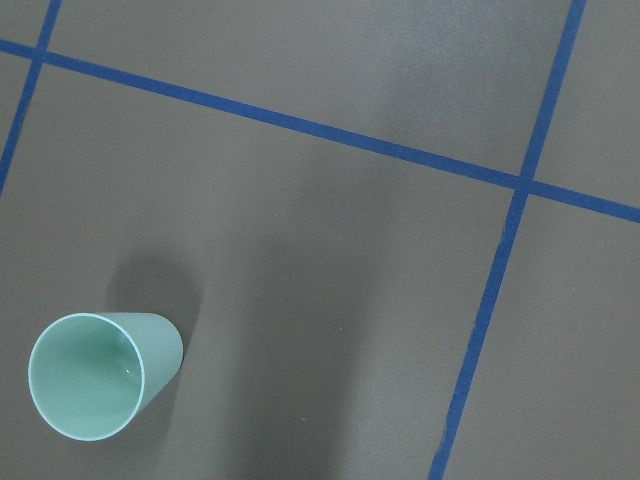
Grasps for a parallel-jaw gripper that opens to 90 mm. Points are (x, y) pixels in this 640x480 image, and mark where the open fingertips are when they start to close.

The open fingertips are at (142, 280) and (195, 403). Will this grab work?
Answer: No

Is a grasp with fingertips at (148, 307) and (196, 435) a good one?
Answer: No

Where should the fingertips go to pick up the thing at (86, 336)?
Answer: [[87, 303], [134, 429]]

